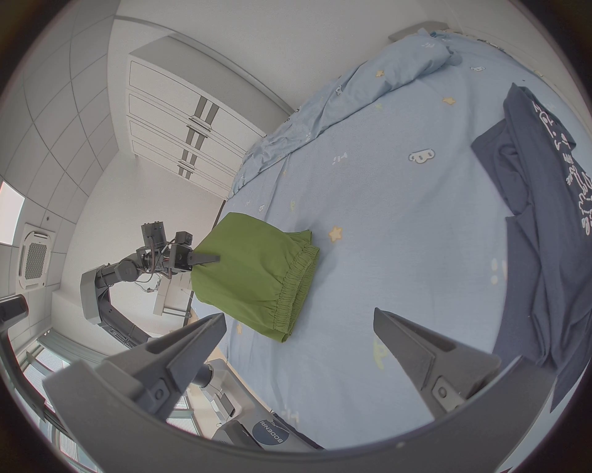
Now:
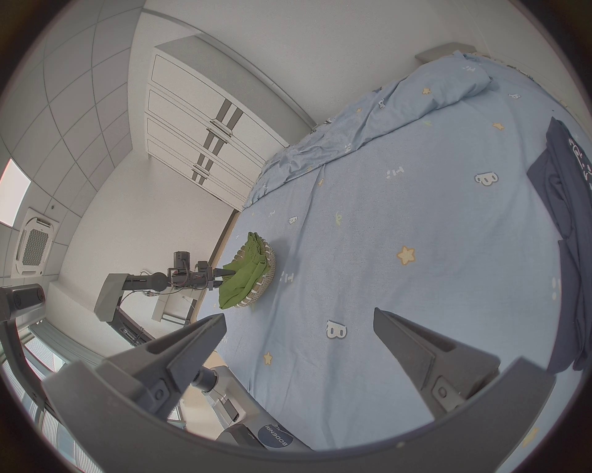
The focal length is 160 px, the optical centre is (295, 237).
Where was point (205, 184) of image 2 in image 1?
[192, 178]
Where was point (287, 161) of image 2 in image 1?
[261, 152]
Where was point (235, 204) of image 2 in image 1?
[222, 195]
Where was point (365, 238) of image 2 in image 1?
[308, 221]
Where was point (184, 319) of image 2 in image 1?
[185, 311]
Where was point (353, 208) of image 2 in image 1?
[303, 195]
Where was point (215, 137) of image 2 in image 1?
[195, 132]
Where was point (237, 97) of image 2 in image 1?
[212, 93]
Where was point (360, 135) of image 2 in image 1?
[318, 124]
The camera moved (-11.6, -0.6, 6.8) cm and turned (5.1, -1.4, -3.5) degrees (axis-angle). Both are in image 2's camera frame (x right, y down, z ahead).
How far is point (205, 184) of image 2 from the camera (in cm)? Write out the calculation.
Match in image 1: (192, 178)
Lens distortion: too large to triangulate
Depth ≈ 209.3 cm
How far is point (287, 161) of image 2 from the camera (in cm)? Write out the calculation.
Match in image 1: (261, 152)
Lens distortion: too large to triangulate
Depth ≈ 89.7 cm
